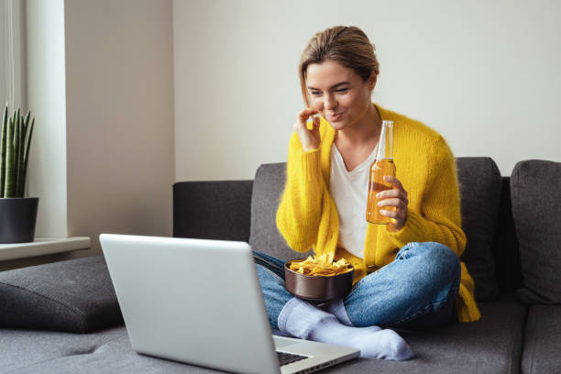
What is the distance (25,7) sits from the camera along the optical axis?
201cm

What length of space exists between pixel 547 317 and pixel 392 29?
3.80 feet

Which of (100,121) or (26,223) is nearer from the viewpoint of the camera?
(26,223)

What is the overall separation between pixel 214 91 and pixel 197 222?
63 cm

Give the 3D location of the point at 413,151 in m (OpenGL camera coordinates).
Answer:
(0.36, 0.09, -1.50)

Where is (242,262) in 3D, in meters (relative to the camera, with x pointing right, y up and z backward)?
(-0.06, -0.12, -0.87)

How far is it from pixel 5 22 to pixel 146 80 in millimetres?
585

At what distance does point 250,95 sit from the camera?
2361 mm

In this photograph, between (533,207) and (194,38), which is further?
(194,38)

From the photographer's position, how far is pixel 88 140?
6.79 feet

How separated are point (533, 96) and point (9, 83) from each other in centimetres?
181

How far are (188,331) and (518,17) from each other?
5.11 feet

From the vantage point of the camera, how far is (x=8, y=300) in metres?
1.35

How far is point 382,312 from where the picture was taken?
123cm

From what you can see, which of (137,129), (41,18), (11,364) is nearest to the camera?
(11,364)

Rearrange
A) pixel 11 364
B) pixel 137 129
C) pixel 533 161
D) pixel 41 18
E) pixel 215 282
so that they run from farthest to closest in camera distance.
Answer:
1. pixel 137 129
2. pixel 41 18
3. pixel 533 161
4. pixel 11 364
5. pixel 215 282

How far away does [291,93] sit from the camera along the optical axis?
7.46 feet

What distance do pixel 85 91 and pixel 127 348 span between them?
119cm

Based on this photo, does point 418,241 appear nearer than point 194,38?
Yes

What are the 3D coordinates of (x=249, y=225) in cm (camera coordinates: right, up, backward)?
(-11, -14, -208)

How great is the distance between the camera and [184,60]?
252 cm

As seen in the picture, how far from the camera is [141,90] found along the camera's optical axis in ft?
7.77

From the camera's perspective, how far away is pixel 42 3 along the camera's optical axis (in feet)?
6.53
